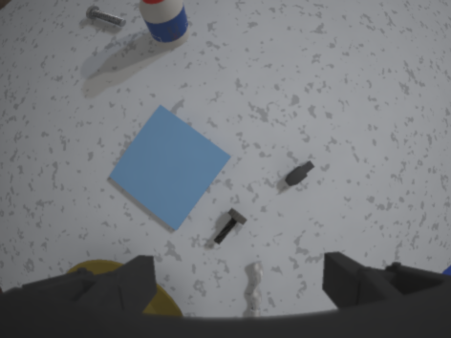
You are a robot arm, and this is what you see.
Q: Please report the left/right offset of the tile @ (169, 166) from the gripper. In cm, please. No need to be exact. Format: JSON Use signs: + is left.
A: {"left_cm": 7}
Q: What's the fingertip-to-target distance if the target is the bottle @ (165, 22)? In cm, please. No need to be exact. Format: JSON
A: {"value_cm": 22}
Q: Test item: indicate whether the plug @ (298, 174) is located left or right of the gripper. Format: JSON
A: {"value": "right"}
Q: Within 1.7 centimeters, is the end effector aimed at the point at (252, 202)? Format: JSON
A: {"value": false}
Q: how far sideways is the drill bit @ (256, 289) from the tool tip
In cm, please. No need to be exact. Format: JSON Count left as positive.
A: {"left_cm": -2}
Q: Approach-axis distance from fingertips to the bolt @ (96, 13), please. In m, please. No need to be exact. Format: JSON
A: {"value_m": 0.10}
